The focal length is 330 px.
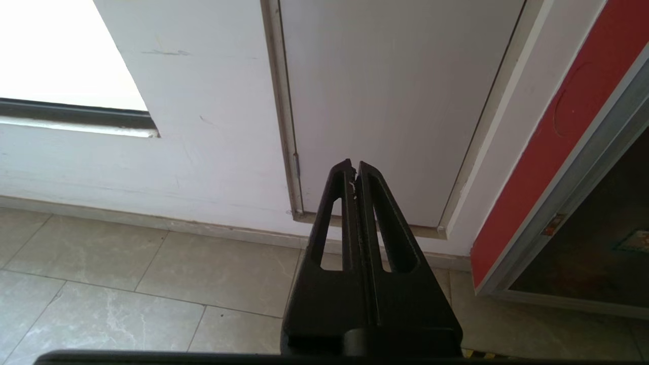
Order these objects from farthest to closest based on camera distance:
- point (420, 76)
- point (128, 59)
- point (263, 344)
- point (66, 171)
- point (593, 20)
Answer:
1. point (66, 171)
2. point (263, 344)
3. point (128, 59)
4. point (420, 76)
5. point (593, 20)

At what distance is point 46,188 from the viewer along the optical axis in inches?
53.80

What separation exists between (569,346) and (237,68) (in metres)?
1.331

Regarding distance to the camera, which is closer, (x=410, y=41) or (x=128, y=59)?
(x=410, y=41)

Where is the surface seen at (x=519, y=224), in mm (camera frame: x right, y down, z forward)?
(482, 98, 792)

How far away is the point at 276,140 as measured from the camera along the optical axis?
0.948m

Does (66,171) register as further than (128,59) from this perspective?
Yes

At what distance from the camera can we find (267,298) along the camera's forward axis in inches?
47.42

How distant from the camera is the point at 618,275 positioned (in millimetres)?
839

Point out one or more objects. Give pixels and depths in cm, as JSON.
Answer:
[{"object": "white panel", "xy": [395, 91], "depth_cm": 80.2}]

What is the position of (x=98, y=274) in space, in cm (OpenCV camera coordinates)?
(-88.9, 35.5, 128.6)

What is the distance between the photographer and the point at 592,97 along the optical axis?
1.901ft

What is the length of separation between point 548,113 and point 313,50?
1.804 ft

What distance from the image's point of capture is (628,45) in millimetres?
511

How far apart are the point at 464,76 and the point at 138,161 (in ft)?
3.447

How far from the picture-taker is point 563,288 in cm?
93.1

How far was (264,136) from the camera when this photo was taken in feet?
3.105

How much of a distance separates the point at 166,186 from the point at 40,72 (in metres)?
0.503
